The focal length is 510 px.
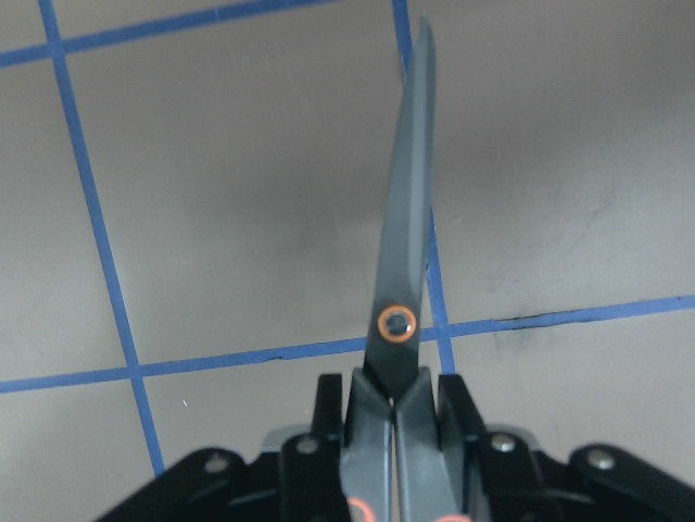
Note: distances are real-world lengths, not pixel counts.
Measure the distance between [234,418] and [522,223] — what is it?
10.33 inches

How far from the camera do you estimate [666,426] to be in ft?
1.239

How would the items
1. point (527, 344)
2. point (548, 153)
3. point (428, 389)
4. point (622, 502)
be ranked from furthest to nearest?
point (527, 344) → point (548, 153) → point (428, 389) → point (622, 502)

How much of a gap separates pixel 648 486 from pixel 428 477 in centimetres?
5.6

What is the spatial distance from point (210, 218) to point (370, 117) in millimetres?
134

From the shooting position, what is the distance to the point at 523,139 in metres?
0.342

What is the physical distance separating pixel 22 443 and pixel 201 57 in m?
0.340

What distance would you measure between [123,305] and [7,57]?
0.190m

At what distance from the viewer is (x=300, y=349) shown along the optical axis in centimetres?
38.3

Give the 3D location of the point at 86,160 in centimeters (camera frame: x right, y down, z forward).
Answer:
(-19.3, -7.2, 36.2)

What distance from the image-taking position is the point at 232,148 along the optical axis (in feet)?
1.163

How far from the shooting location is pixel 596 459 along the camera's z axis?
104 millimetres

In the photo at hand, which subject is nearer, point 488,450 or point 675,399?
point 488,450

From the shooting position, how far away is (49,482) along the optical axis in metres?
0.419

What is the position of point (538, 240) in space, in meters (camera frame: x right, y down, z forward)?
(0.127, -0.014, 0.355)

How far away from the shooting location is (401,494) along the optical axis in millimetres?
136

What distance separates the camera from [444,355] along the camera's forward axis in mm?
376

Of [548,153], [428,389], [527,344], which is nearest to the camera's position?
[428,389]

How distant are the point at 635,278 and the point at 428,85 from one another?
0.275m

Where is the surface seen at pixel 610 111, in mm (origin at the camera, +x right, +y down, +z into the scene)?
(168, -99, 335)

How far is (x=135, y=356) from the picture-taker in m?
0.391

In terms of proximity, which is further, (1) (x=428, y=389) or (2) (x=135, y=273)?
(2) (x=135, y=273)

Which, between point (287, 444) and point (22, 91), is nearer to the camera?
point (287, 444)
